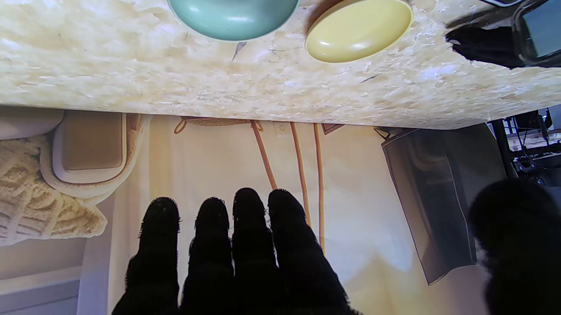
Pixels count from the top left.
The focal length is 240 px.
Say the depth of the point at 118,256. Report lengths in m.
Approx. 0.361m.
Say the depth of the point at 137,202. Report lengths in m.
Approx. 0.401m.
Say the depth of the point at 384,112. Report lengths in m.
Approx. 0.601m.
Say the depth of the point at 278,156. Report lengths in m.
Approx. 0.562m.
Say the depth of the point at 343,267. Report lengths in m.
Approx. 0.542m.
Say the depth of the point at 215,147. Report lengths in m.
Approx. 0.503m.
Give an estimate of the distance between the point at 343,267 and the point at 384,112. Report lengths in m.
Approx. 0.386m.
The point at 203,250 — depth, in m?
Approx. 0.086m.
